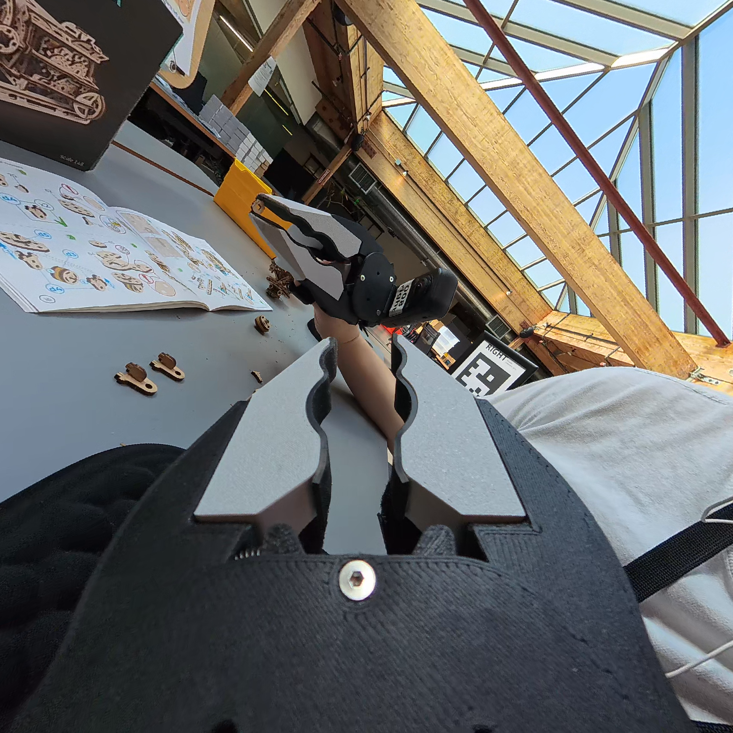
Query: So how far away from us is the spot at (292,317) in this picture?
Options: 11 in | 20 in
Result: 20 in
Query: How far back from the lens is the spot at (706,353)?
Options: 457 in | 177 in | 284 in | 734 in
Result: 177 in
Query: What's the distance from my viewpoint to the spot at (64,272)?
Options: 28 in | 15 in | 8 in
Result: 8 in
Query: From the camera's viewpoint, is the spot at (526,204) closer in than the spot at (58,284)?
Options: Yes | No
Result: No
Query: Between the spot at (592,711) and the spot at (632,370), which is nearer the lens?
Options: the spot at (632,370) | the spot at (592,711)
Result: the spot at (592,711)
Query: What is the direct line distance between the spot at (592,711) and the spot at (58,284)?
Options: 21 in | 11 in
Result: 11 in
